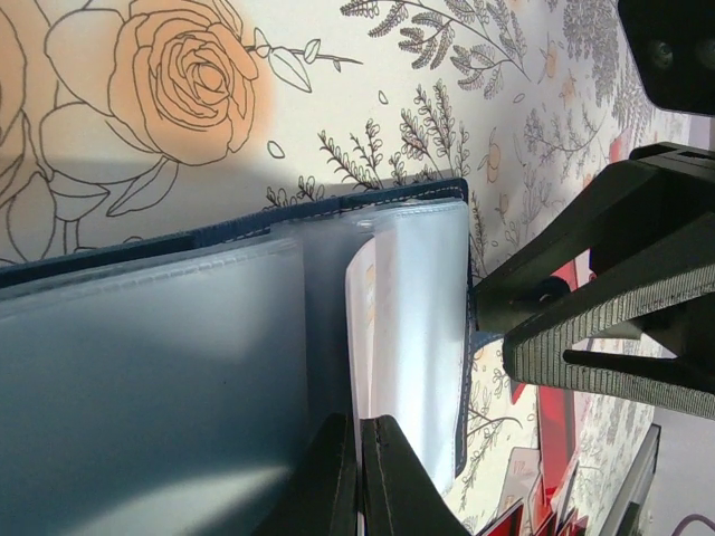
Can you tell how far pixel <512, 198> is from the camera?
About 18.9 cm from the camera.
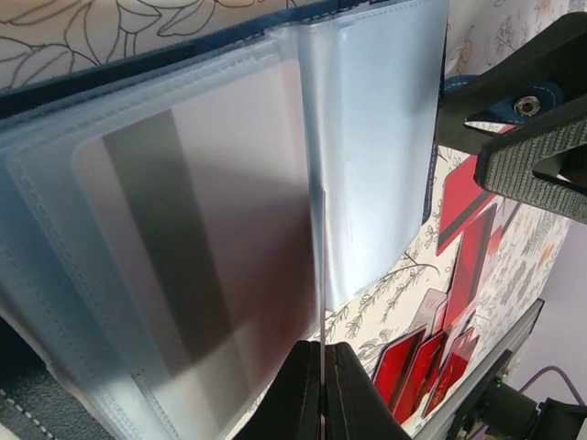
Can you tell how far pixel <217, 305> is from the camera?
About 9.3 cm from the camera.
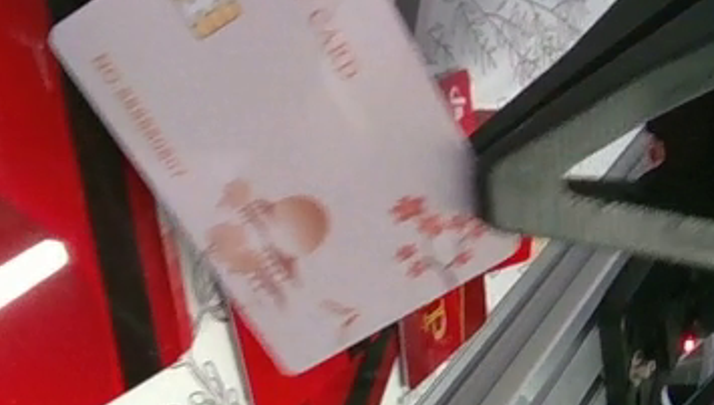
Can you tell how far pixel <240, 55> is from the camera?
About 15.2 cm from the camera.
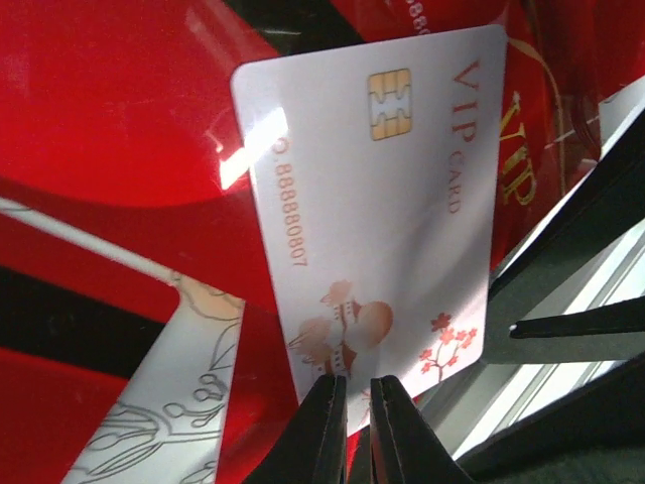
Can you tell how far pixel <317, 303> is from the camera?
About 8.4 cm from the camera.
